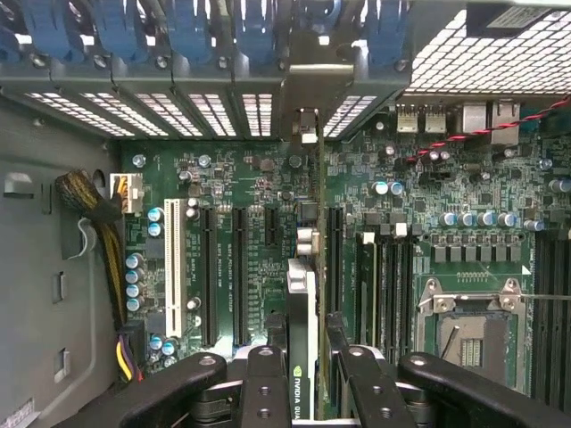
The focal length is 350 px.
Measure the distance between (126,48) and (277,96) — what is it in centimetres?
5.5

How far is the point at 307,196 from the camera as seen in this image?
22.8cm

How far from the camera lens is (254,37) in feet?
0.350

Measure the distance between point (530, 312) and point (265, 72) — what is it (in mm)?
241

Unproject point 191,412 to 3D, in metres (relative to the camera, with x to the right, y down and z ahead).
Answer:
(-0.025, 0.051, 0.092)

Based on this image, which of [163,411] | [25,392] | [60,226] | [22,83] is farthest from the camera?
[60,226]

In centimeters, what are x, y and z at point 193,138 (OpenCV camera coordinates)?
(-5.7, -5.0, 21.8)

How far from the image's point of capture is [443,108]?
0.213 metres

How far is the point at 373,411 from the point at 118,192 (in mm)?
172

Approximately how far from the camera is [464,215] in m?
0.226

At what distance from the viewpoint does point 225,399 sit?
3.75 inches

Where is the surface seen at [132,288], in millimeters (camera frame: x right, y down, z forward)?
(-95, 44, 219)

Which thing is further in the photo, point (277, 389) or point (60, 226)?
point (60, 226)

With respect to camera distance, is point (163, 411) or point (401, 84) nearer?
point (163, 411)

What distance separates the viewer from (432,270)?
234 millimetres

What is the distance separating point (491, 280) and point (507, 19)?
0.190 metres

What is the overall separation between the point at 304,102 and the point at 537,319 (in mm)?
220

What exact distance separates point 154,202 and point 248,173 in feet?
0.206

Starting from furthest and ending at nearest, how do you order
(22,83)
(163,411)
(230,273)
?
1. (230,273)
2. (22,83)
3. (163,411)

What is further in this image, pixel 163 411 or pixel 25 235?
pixel 25 235

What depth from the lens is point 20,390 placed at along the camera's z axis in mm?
142

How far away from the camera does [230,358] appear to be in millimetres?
228

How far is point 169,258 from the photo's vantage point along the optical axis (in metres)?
0.214
